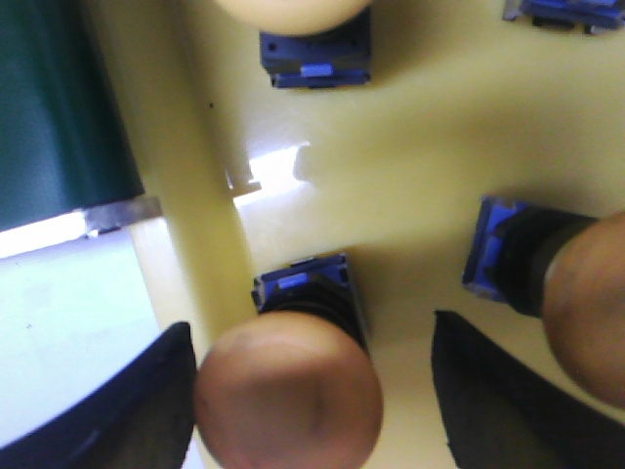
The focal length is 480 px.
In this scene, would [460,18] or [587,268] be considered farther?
[460,18]

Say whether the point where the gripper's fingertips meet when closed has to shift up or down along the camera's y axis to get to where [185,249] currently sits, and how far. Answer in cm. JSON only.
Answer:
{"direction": "up", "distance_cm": 2.4}

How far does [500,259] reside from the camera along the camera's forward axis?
128 millimetres

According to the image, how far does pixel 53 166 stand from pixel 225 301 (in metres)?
0.07

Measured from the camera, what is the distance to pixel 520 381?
0.08 metres

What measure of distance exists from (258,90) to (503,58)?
80 mm

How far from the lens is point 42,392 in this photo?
0.18 metres

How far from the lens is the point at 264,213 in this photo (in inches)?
6.54

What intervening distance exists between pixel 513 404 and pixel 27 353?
0.567 ft

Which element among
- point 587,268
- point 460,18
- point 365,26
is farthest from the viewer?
point 460,18

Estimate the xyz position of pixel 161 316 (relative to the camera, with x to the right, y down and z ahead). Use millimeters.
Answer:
(-43, 27, 142)

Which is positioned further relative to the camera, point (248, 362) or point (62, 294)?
point (62, 294)

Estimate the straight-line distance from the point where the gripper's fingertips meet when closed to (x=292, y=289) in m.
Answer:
0.02

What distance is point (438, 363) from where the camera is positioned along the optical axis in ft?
0.36

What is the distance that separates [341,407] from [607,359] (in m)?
0.05

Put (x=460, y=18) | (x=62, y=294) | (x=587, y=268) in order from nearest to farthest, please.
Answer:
(x=587, y=268), (x=460, y=18), (x=62, y=294)

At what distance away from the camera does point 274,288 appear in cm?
14.6

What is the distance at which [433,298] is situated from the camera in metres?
0.16

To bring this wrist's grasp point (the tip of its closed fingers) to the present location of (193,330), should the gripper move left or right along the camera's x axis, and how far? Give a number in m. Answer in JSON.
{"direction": "left", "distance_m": 0.037}

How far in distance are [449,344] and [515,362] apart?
1.5 centimetres

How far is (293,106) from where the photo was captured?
0.529 ft

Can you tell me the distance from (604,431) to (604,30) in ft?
0.42

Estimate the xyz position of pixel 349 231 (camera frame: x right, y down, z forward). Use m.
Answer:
(0.014, 0.003, 0.164)

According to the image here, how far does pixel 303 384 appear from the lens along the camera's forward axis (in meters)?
0.09

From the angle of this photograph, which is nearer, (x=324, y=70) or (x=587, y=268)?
(x=587, y=268)

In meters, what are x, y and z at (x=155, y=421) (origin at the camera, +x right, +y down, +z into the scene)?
(-0.028, 0.036, 0.087)

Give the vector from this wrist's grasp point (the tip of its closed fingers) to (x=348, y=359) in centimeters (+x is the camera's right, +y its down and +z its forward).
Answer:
(0.4, -0.6, -2.5)
